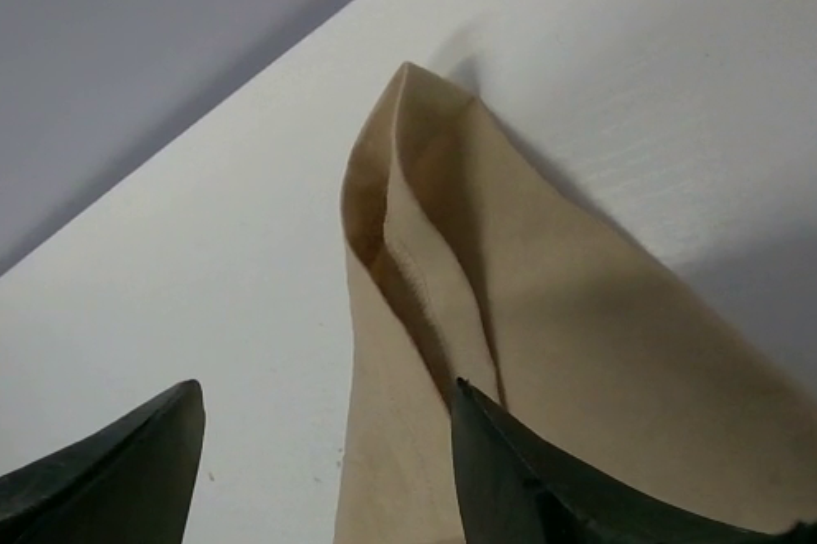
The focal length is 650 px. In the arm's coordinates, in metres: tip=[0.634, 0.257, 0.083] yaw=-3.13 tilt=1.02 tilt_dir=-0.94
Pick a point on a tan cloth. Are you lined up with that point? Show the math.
Tan cloth: pixel (486, 281)
Where the gripper would land if it went straight down: (457, 368)
Error right in the image: about 0.008 m
Error up in the image: about 0.026 m
Image right, in the arm's axes = (cos(yaw), sin(yaw)) = (cos(-3.13), sin(-3.13)) = (-1.000, -0.012)
Image up, in the arm's axes = (-sin(yaw), cos(yaw)) = (0.012, -1.000)
Move = error right * image right + error up * image up = 0.008 * (-1.000, -0.012) + 0.026 * (0.012, -1.000) = (-0.008, -0.026) m
Target = tip + move = (0.634, 0.257) + (-0.008, -0.026) = (0.626, 0.231) m
Length of the move = sqrt((-0.008)^2 + (-0.026)^2) = 0.027 m
Lined up (within 0.02 m)? 0.027 >= 0.02, so no
